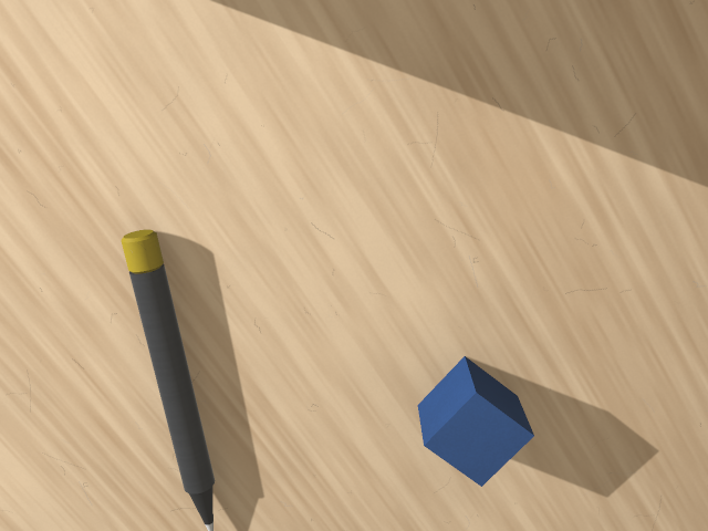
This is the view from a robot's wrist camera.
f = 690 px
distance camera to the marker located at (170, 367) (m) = 0.24
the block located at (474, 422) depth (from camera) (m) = 0.23
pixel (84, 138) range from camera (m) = 0.22
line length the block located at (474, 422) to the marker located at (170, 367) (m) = 0.10
